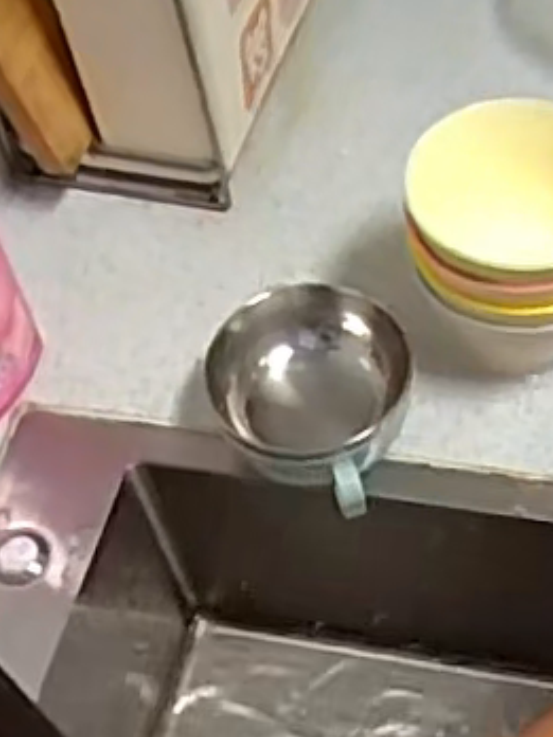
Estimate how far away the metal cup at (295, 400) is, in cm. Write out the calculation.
Edge pixels: (354, 290), (278, 481)
Physical span ≈ 11.1 cm
Span in the image = √((354 - 278)² + (481 - 290)²) = 206 px
Focal length ≈ 1190 px
Depth = focal length · physical span / span in the image = 1190 · 11.1 / 206 = 64.1 cm
